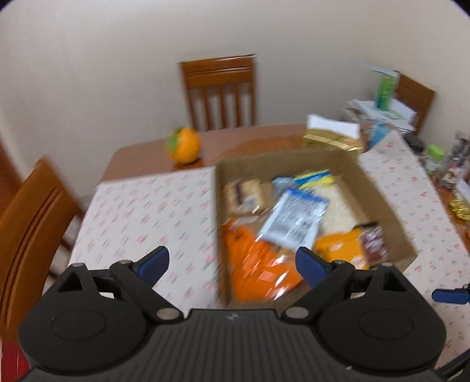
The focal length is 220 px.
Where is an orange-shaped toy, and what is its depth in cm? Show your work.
Pixel: (184, 145)
Edge pixels: (176, 129), (190, 164)
Size in the image = √((190 − 176)² + (164 − 129)²) = 38 px
Actual size ≈ 8.4 cm
Depth = focal length × actual size ÷ size in the image = 220 × 8.4 ÷ 38 = 48.6 cm
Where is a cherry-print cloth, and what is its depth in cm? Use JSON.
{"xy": [141, 217], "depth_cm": 37.6}
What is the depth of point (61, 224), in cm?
37.2
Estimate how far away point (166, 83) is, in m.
1.031
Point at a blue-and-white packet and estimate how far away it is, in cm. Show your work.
Pixel: (297, 217)
Edge pixels: (271, 211), (319, 228)
Size in the image = √((319 − 271)² + (228 − 211)²) = 51 px
Actual size ≈ 7.5 cm
Depth = focal length × actual size ÷ size in the image = 220 × 7.5 ÷ 51 = 32.4 cm
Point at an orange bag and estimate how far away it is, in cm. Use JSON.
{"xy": [258, 264], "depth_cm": 25.4}
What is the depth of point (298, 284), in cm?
23.3
